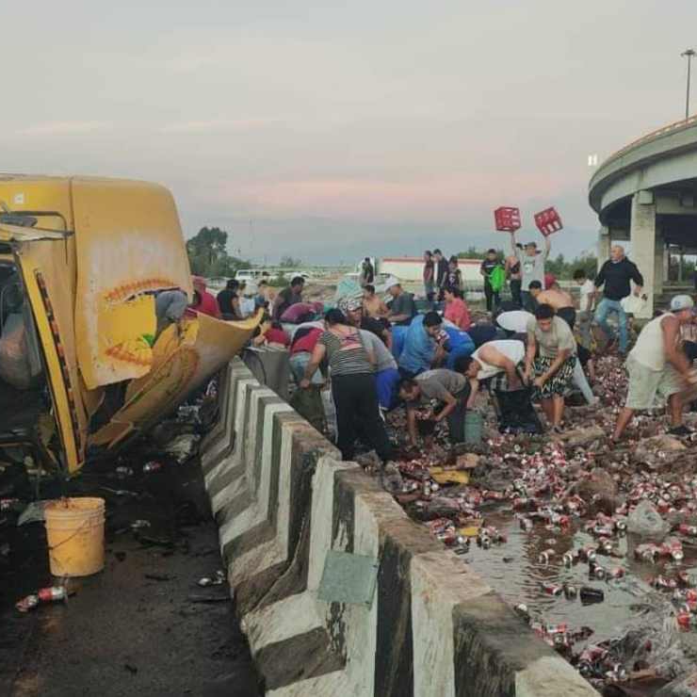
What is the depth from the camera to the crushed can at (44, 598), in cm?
543.8
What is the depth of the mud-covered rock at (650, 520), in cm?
673.0
